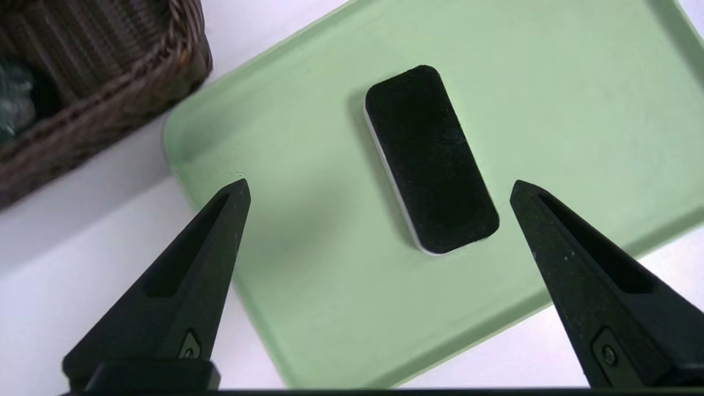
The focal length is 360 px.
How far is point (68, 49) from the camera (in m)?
0.284
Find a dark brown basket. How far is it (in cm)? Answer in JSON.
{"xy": [126, 88], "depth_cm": 18.6}
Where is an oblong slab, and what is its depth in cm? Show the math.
Position in the image: (433, 159)
Opposite edges: (393, 77), (464, 246)
Size in the image = sqrt((464 - 393)**2 + (246 - 77)**2) = 183 px
Actual size ~ 12.4 cm
Distance from the camera = focal length * actual size / size in the image = 360 * 12.4 / 183 = 24.4 cm
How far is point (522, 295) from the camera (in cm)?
26.2
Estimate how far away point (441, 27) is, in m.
0.272
